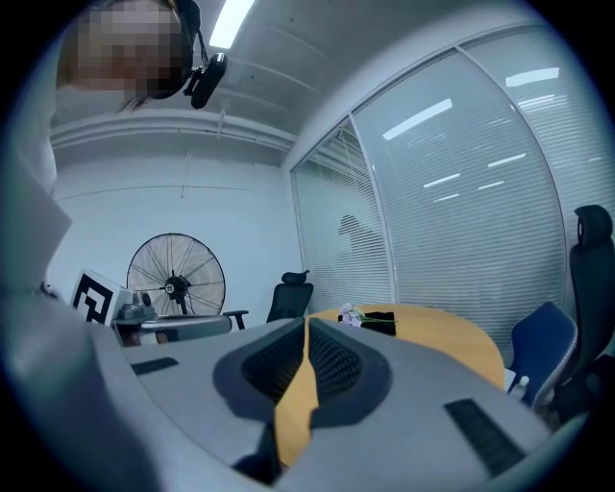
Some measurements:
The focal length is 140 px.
Q1. Taking 0.3 m as the threshold, is the spot at pixel column 417, row 238 beyond it from the camera? Answer yes or no.
A1. yes

Q2. Depth of the spot at pixel column 297, row 233 from the viewer? (Unit: metres)
A2. 1.87 m

Q3. quick q: the spot at pixel column 330, row 133 farther from cam than the spot at pixel column 301, row 123? Answer yes or no.
A3. no

Q4. Which is at a greater distance from the camera, the spot at pixel column 354, row 190 or the spot at pixel column 289, row 126?
A4. the spot at pixel column 289, row 126

Q5. What's the z-distance of the spot at pixel column 300, row 263 from the camera? (Unit: metres)
A5. 1.90 m

